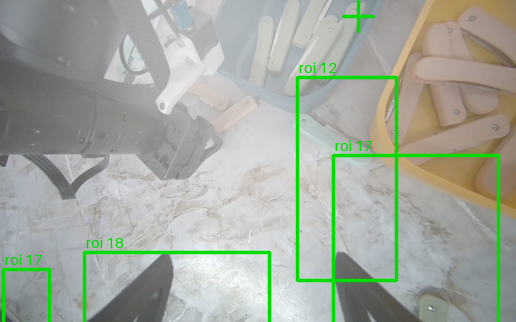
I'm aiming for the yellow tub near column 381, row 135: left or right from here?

Right

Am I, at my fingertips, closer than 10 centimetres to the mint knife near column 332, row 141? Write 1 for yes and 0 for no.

0

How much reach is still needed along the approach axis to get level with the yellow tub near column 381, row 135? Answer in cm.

8.2 centimetres

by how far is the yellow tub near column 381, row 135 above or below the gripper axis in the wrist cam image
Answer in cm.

Up by 3.7 centimetres

